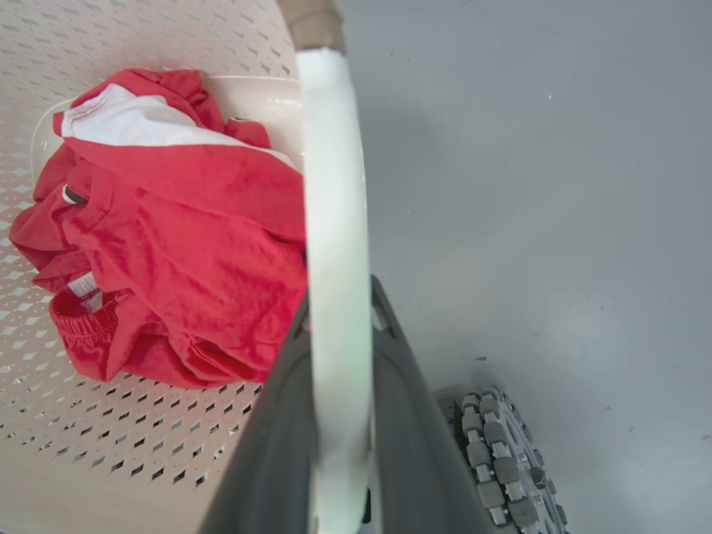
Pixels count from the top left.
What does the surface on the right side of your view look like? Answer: A smooth grey floor
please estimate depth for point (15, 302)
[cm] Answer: ~26.1 cm
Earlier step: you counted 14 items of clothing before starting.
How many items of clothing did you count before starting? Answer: 14 items
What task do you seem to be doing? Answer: Handling laundry
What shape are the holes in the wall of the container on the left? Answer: The holes are diamond-shaped.
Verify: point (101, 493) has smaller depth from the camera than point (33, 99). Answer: Yes
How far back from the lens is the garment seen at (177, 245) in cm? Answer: ~20.9 cm
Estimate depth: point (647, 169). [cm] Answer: ~23.2 cm
